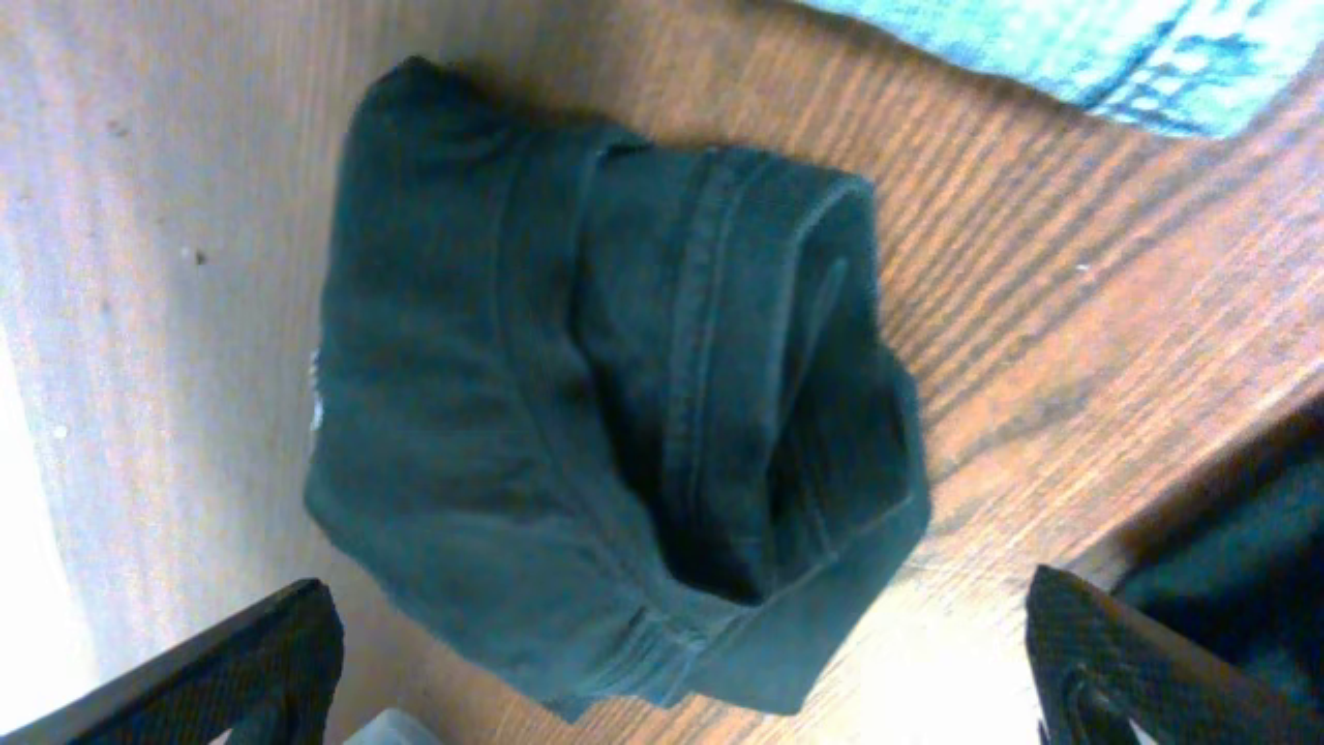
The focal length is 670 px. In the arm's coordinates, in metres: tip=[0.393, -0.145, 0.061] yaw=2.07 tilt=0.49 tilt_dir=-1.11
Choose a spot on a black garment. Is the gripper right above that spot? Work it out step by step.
Black garment: at (617, 485)
Where the gripper would land: (748, 489)
Error right in the image ≈ -0.027 m
Error up in the image ≈ -0.005 m
Image right, in the arm's axes = (cos(yaw), sin(yaw)) = (cos(2.07), sin(2.07)) = (-0.479, 0.878)
Image up, in the arm's axes = (-sin(yaw), cos(yaw)) = (-0.878, -0.479)
Move = error right × image right + error up × image up = -0.027 × (-0.479, 0.878) + (-0.005) × (-0.878, -0.479) = (0.017, -0.021) m
Goal = tip + move = (0.393, -0.145) + (0.017, -0.021) = (0.410, -0.166) m
Length of the move = √(0.017² + (-0.021)²) = 0.027 m
Lined up (within 0.02 m)? 0.027 ≥ 0.02, so no
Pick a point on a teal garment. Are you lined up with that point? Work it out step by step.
Teal garment: at (1174, 65)
Where the gripper would land: (748, 489)
Error right in the image ≈ 0.047 m
Error up in the image ≈ 0.072 m
Image right, in the arm's axes = (cos(yaw), sin(yaw)) = (cos(2.07), sin(2.07)) = (-0.479, 0.878)
Image up, in the arm's axes = (-sin(yaw), cos(yaw)) = (-0.878, -0.479)
Move = error right × image right + error up × image up = 0.047 × (-0.479, 0.878) + 0.072 × (-0.878, -0.479) = (-0.086, 0.007) m
Goal = tip + move = (0.393, -0.145) + (-0.086, 0.007) = (0.307, -0.138) m
Length of the move = √((-0.086)² + 0.007²) = 0.086 m
Lined up (within 0.02 m)? 0.086 ≥ 0.02, so no
